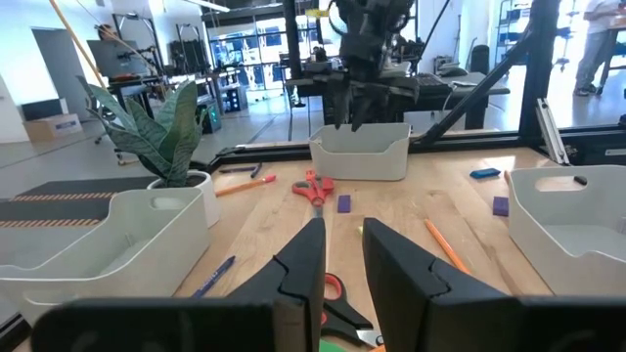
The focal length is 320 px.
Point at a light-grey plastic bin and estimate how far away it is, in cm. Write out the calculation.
Position in the image: (364, 154)
Endpoints: (311, 152), (407, 152)
Apparent size = 407 - 311 = 96 px
Actual size ≈ 17.5 cm
Depth = focal length · actual size / apparent size = 320 · 17.5 / 96 = 58.3 cm
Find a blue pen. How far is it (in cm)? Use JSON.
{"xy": [209, 283], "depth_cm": 36.6}
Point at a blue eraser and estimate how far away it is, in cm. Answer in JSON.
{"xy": [481, 174], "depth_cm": 57.2}
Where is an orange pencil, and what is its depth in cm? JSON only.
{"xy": [431, 228], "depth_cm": 42.5}
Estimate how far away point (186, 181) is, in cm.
48.8
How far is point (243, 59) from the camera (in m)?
4.312
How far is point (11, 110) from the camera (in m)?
4.415
